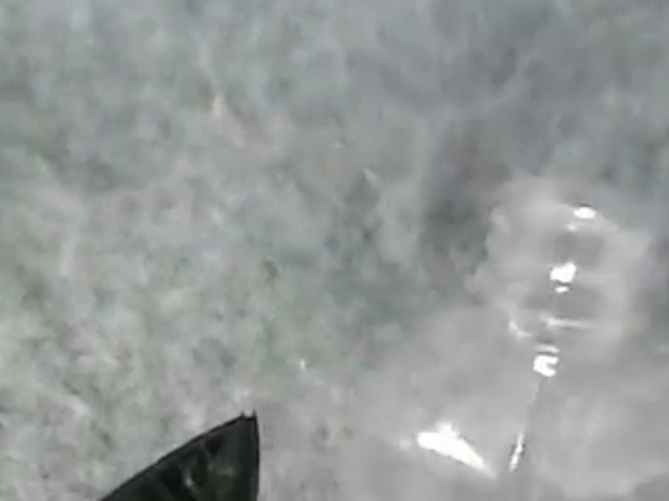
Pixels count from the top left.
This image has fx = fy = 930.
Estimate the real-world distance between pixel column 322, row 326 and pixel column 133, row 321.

2.8 cm.

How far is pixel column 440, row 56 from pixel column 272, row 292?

4.1 cm.

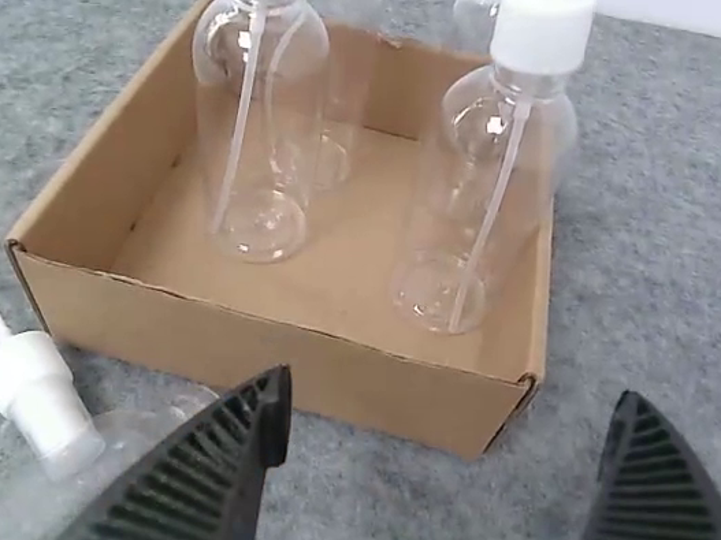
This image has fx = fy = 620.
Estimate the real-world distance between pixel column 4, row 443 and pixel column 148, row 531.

14.2 cm.

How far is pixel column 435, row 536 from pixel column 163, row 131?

18.3 cm.

